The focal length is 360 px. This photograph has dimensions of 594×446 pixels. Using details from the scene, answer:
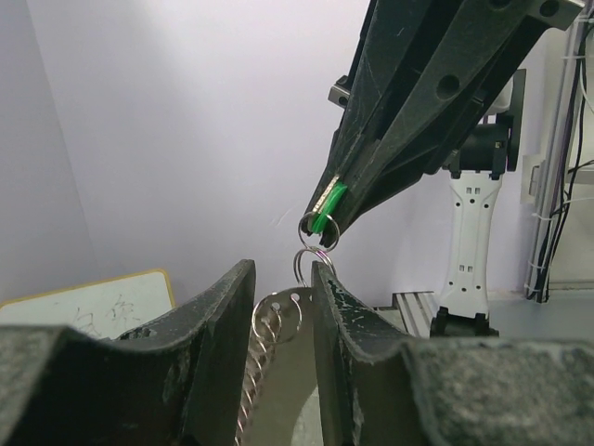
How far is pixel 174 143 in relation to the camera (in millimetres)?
769

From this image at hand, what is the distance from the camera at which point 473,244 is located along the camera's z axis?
18.81 inches

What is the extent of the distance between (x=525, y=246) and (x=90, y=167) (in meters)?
0.968

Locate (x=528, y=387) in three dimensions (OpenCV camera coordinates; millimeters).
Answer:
(22, 16, 35)

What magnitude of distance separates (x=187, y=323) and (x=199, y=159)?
2.416 ft

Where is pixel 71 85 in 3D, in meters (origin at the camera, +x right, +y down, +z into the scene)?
(-0.465, -0.292, 0.746)

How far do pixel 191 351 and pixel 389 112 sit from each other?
0.404 ft

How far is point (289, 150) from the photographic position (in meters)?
0.755

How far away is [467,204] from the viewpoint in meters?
0.476

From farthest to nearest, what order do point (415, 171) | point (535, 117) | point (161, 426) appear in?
point (535, 117) → point (415, 171) → point (161, 426)

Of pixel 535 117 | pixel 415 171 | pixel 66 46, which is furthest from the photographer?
pixel 66 46

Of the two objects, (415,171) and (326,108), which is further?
(326,108)

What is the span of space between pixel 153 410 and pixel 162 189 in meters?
0.806

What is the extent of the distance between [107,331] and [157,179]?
32.8cm

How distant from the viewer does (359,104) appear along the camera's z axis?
15.1 cm

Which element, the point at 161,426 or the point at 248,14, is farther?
the point at 248,14

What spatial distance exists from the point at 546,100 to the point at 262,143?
0.542 metres

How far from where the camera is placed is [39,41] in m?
0.722

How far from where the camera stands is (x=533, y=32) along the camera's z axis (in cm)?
14.9

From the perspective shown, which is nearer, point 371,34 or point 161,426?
point 161,426

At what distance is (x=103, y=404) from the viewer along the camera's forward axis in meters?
0.042

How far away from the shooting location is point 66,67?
735 millimetres

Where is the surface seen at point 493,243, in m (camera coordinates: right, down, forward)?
(0.427, 0.039, 0.782)
